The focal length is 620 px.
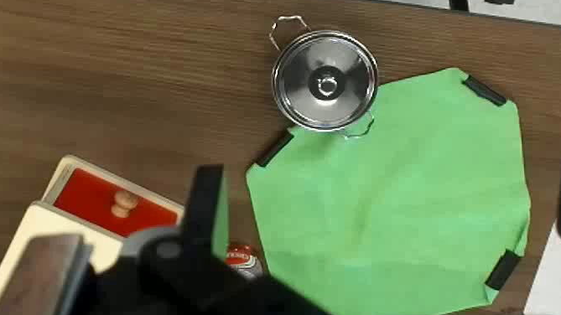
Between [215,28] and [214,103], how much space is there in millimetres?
78

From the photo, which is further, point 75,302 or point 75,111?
point 75,111

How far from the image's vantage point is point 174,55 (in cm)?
61.5

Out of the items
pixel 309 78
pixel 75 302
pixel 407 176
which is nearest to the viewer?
pixel 75 302

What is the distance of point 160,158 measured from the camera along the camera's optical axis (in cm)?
66.1

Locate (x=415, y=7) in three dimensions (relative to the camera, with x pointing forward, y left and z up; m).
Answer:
(0.598, -0.134, 0.149)

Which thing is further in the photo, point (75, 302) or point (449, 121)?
point (449, 121)

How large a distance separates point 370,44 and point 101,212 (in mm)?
315

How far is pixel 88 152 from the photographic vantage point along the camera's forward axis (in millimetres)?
659

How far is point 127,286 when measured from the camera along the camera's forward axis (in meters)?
0.12

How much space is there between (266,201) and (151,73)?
184 mm

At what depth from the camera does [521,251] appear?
70.6 cm

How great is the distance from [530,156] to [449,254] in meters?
0.14

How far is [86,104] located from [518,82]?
17.61 inches

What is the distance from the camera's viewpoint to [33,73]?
2.043 ft

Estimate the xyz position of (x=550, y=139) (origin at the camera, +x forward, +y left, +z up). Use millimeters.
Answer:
(655, -290, 20)

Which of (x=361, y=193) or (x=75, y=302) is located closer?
(x=75, y=302)

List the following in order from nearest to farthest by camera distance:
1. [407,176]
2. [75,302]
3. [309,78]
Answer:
[75,302]
[309,78]
[407,176]

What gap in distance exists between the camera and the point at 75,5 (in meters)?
0.59

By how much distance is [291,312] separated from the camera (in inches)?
3.75

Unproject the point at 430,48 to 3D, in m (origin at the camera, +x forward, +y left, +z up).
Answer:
(0.615, -0.152, 0.111)

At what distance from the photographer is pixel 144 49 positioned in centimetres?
61.1

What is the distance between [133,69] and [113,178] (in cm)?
12.6
